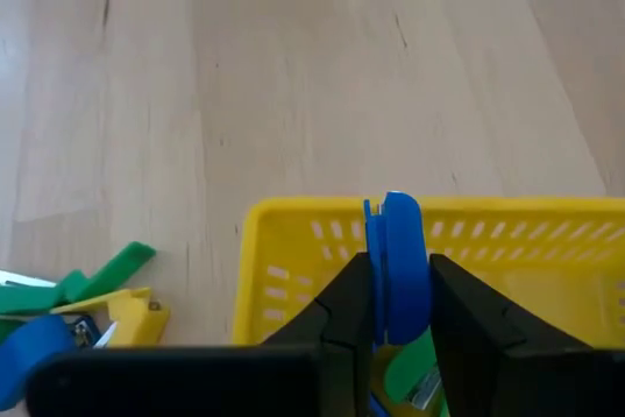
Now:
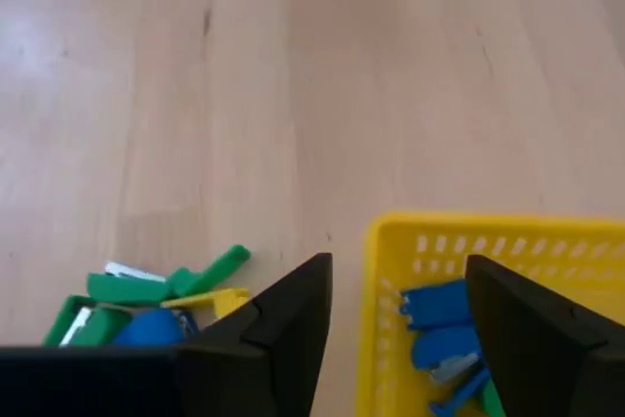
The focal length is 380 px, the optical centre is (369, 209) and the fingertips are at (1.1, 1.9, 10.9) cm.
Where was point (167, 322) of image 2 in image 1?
[56, 330]
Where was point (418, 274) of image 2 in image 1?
[328, 261]
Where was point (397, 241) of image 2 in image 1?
[287, 229]
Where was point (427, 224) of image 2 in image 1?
[317, 209]
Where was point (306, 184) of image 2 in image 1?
[213, 177]
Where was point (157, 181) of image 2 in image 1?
[55, 181]
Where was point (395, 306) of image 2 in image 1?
[299, 297]
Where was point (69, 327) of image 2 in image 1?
out of view
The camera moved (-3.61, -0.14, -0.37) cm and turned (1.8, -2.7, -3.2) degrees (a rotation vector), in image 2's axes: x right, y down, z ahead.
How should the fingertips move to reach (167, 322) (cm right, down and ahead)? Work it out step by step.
Same point in image 1: (56, 330)
Lens distortion: small
Without the rotation = (56, 330) rotated by (-1.8, 2.7, 3.2) degrees = (76, 322)
Shift in x = 76 - 167 = -91 px
Pixels from centre = 76 - 369 = -293 px
Depth = (focal length × move right - pixels from centre × move ahead) / shift = (380 × (-3.61) - (-293) × (-0.37)) / (-91) = (-1371.8 - 108.41) / (-91) = -1480.21 / (-91) = 16.3 cm
Right of the camera = (x - centre x) × depth / focal length = (167 - 369) × 16.3 / 380 = -8.7 cm
Down from the camera = (y - centre y) × depth / focal length = (322 - 209) × 16.3 / 380 = 4.8 cm
From the fingertips = (right, down, depth) - fingertips = (-8.7, 4.8, 16.3) - (1.1, 1.9, 10.9) = (-9.8, 2.9, 5.4) cm
Between the fingers? no
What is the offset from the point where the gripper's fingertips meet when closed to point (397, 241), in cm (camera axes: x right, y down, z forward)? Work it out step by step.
Same point in image 1: (287, 229)
Lens distortion: small
Without the rotation = (287, 229) rotated by (-1.8, 2.7, 3.2) degrees = (304, 237)
Shift in x = 304 - 397 = -93 px
Pixels from centre = 304 - 369 = -65 px
Depth = (focal length × move right - pixels from centre × move ahead) / shift = (380 × (-3.61) - (-65) × (-0.37)) / (-93) = (-1371.8 - 24.05) / (-93) = -1395.85 / (-93) = 15.0 cm
Right of the camera = (x - centre x) × depth / focal length = (397 - 369) × 15.0 / 380 = 1.1 cm
Down from the camera = (y - centre y) × depth / focal length = (241 - 209) × 15.0 / 380 = 1.3 cm
From the fingertips = (right, down, depth) - fingertips = (1.1, 1.3, 15.0) - (1.1, 1.9, 10.9) = (0.0, -0.6, 4.1) cm
Between the fingers? no
